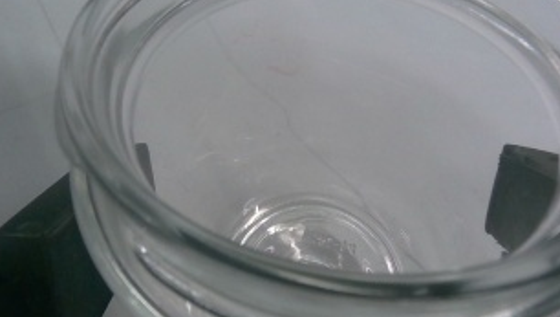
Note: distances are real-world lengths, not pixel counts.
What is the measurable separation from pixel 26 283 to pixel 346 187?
0.157m

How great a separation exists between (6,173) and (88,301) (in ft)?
0.570

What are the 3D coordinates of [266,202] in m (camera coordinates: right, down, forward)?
(-0.007, 0.021, 0.196)

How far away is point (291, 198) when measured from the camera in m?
0.197

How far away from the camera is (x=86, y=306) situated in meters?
0.071

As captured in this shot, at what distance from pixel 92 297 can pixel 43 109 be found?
0.198 metres

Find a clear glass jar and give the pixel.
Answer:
[355,147]

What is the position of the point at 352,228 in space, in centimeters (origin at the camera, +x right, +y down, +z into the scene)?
(3.4, 3.3, 18.9)

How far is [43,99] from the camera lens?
0.236 meters

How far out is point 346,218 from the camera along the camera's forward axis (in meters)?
0.191

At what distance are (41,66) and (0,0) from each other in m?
0.092

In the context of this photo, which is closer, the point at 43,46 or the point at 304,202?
the point at 304,202

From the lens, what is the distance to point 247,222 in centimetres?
19.0

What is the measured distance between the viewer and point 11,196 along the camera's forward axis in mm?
198

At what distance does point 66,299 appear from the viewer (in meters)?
0.066

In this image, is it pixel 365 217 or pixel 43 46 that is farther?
pixel 43 46

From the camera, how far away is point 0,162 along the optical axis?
211 mm
